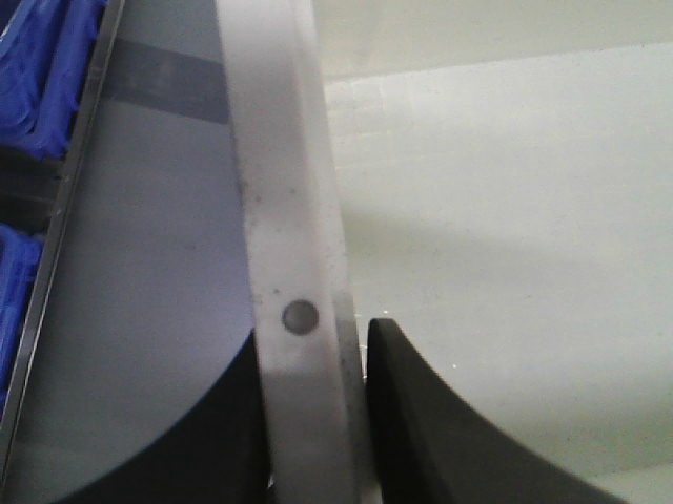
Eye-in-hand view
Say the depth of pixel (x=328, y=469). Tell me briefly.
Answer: 8.5 cm.
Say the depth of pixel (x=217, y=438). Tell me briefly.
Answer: 7.3 cm.
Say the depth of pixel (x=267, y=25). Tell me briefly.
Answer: 8.7 cm.
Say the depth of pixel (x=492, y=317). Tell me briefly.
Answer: 29.6 cm.
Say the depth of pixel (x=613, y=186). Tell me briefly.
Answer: 30.7 cm.
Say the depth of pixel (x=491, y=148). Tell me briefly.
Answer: 30.8 cm.
